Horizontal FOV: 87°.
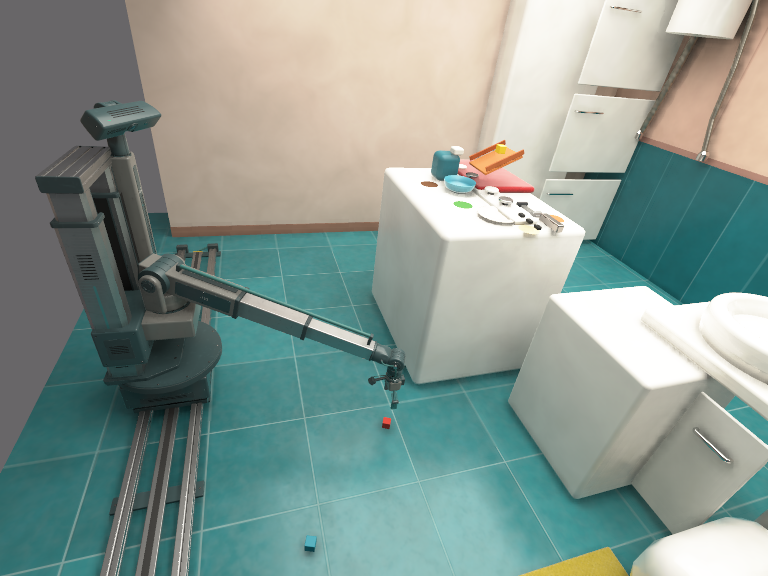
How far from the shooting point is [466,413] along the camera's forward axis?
1.932 meters

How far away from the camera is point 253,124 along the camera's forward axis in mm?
2777

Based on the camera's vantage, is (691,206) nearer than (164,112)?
No

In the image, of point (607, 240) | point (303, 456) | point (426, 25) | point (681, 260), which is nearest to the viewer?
point (303, 456)

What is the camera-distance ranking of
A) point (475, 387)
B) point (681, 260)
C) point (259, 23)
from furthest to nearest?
point (681, 260) > point (259, 23) > point (475, 387)

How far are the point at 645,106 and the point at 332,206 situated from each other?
2.519 m

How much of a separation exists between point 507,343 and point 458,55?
2.132 metres

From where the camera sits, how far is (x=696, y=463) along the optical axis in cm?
138.0

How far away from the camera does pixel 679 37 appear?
2841 millimetres

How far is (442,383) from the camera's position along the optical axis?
6.821 feet

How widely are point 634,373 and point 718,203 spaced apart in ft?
7.242

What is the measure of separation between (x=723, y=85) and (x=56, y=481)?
4.099 m

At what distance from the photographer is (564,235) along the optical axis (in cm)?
175.0

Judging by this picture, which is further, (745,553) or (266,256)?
(266,256)

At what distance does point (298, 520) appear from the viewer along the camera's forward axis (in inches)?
56.96

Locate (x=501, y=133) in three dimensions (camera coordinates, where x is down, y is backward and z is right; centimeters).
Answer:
(-118.1, -309.3, 89.8)

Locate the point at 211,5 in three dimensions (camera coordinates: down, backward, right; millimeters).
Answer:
(-1651, -2364, -1008)

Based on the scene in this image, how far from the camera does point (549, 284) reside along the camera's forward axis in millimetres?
1894

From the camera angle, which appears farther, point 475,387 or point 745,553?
point 475,387

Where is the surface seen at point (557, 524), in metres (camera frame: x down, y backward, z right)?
(0.896, -1.533, 0.657)

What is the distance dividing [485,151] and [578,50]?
1604 millimetres

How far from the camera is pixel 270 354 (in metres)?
2.123

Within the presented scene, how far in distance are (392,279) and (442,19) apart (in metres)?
1.884
